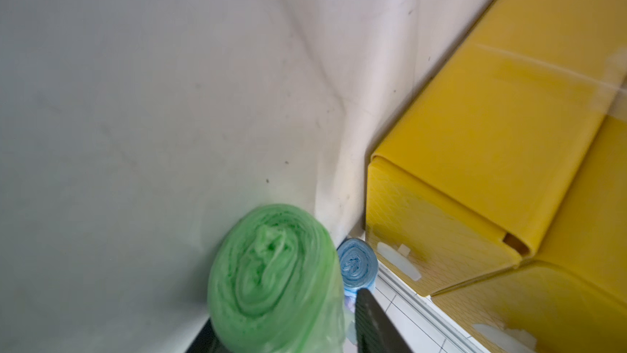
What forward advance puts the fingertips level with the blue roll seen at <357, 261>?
7.5 centimetres in the pointing direction.

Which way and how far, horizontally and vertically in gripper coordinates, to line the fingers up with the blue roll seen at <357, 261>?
It's 5.3 centimetres right and 6.5 centimetres down.

